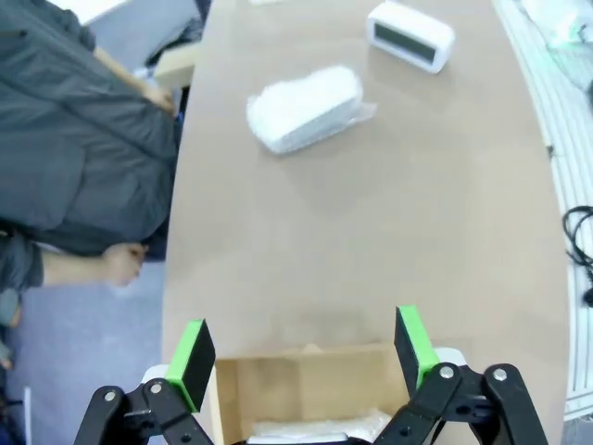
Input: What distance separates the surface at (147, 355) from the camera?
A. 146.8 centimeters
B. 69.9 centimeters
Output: A.
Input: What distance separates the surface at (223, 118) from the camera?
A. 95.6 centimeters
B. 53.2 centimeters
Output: B.
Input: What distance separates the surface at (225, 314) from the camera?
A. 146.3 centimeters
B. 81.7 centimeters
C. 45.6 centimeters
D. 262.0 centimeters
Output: C.
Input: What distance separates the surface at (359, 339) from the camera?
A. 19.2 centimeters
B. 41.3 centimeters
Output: B.
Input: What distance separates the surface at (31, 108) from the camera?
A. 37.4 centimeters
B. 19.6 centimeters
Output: A.
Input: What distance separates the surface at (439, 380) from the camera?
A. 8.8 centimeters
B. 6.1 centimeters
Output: A.
